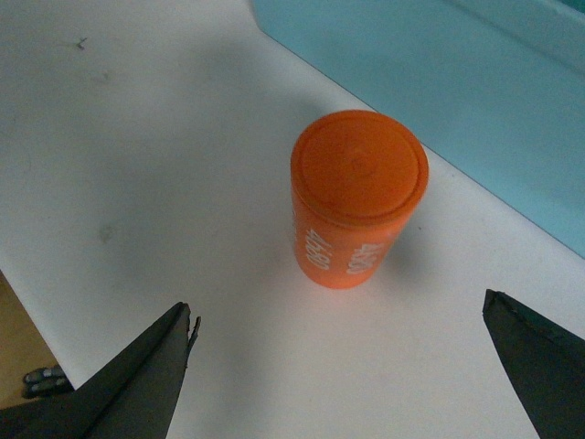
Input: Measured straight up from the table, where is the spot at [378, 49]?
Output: It's 1.8 inches up.
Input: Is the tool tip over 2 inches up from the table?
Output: yes
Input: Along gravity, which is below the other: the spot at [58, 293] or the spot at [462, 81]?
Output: It's the spot at [58, 293].
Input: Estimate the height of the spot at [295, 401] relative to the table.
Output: Its height is 0.0 inches.
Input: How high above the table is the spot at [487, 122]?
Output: It's 1.8 inches up.
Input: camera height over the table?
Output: The camera is at 7.2 inches.
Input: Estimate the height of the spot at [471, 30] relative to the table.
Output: It's 3.2 inches up.
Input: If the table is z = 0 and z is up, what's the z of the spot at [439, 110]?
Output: It's 1.3 inches up.
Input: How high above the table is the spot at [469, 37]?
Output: It's 3.1 inches up.
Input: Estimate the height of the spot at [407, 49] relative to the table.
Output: Its height is 2.2 inches.
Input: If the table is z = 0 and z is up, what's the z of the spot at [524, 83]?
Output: It's 2.9 inches up.
